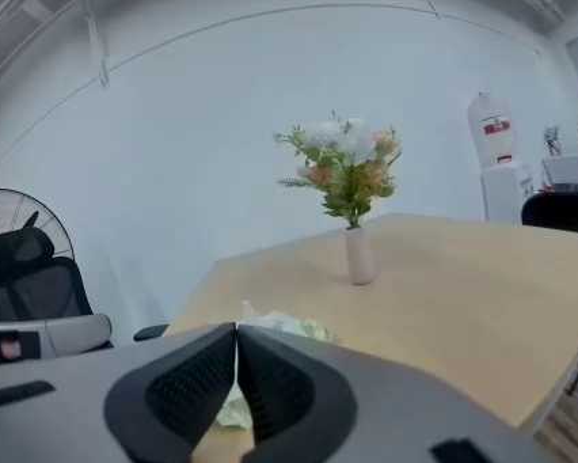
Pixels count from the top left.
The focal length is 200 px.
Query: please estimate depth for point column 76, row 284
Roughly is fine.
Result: 52 centimetres, roughly.
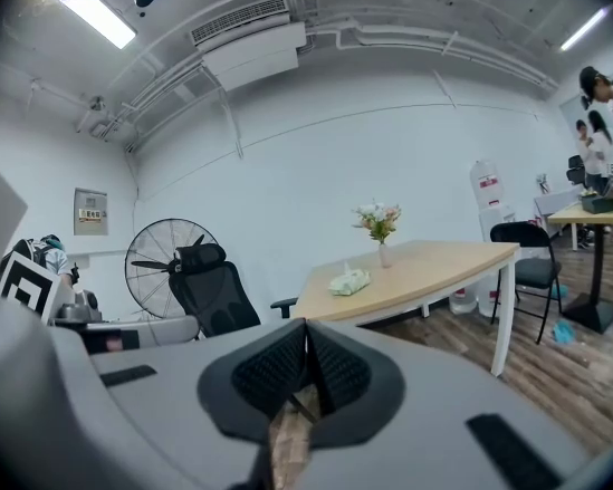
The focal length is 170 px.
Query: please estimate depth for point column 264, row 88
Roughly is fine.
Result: 149 centimetres, roughly.
